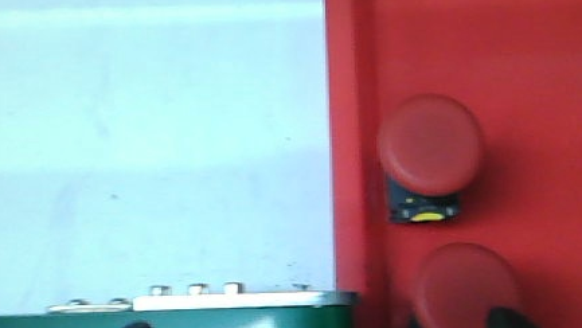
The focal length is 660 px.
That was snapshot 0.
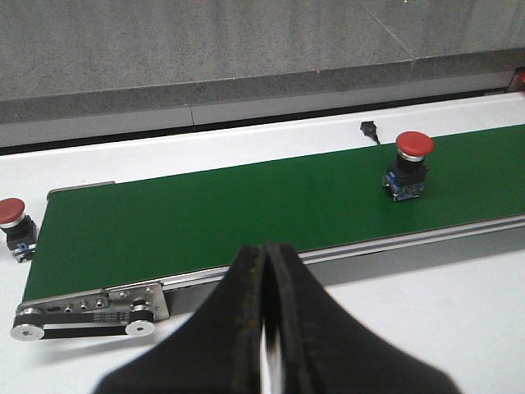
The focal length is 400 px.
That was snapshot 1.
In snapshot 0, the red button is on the right.
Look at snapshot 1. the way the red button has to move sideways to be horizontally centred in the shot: left.
